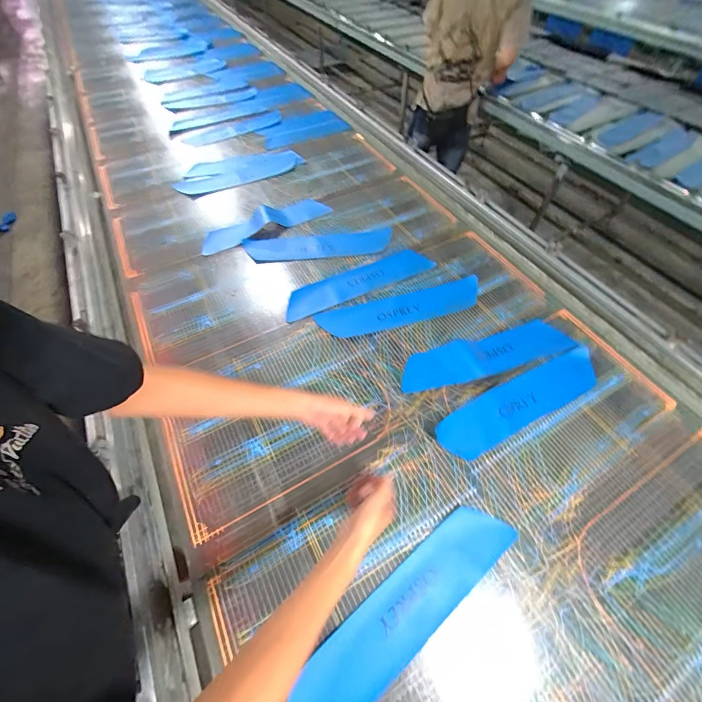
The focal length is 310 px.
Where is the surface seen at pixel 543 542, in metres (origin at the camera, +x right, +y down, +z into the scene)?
(0.364, 0.364, 0.595)

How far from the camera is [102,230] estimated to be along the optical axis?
1.045 metres

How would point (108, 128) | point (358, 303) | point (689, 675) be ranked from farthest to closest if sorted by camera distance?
point (108, 128)
point (358, 303)
point (689, 675)

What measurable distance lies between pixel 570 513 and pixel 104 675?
0.738 meters

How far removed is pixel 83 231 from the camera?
1.013 m

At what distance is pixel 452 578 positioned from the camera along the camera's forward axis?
565 millimetres

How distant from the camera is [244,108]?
173.3 centimetres

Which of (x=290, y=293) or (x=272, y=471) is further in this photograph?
(x=290, y=293)

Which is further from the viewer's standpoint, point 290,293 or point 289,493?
point 290,293

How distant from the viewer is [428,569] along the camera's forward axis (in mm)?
573

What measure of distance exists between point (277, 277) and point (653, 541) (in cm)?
104.6

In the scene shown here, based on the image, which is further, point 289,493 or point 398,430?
point 398,430

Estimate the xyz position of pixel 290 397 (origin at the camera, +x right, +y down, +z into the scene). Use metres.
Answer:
(-0.099, 0.075, 0.511)

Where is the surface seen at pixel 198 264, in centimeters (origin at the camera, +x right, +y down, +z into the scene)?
(-46.5, -26.3, 95.4)

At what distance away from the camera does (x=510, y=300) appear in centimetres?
93.7

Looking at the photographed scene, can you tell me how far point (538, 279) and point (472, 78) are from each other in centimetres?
168.7

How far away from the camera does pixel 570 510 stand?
24.56 inches

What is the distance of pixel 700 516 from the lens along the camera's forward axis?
2.056 feet

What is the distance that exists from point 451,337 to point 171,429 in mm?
718

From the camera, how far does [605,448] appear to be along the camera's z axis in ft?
2.262

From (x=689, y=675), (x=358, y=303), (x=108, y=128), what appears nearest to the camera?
(x=689, y=675)

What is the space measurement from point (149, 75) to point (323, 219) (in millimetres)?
1789

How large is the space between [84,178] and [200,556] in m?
1.493
